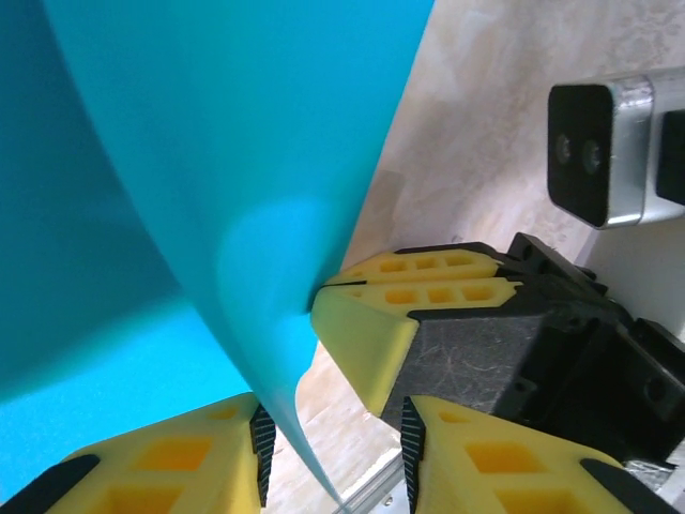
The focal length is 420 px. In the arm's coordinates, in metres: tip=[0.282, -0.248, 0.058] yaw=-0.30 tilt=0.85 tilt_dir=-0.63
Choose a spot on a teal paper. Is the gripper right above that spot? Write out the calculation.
Teal paper: at (241, 112)
Going straight down, the gripper lands at: (228, 318)
Gap right in the picture ≈ 0.013 m
Gap up in the picture ≈ 0.054 m
Picture right, in the arm's axes = (cos(yaw), sin(yaw)) = (cos(-0.30), sin(-0.30)) = (0.955, -0.296)
Picture up, in the arm's axes = (-sin(yaw), cos(yaw)) = (0.296, 0.955)
Move = gap right × picture right + gap up × picture up = 0.013 × (0.955, -0.296) + 0.054 × (0.296, 0.955) = (0.028, 0.048) m
New position = tip + move = (0.282, -0.248) + (0.028, 0.048) = (0.310, -0.200) m
Distance to move = √(0.028² + 0.048²) = 0.056 m
Lined up (within 0.02 m)? 0.056 ≥ 0.02, so no
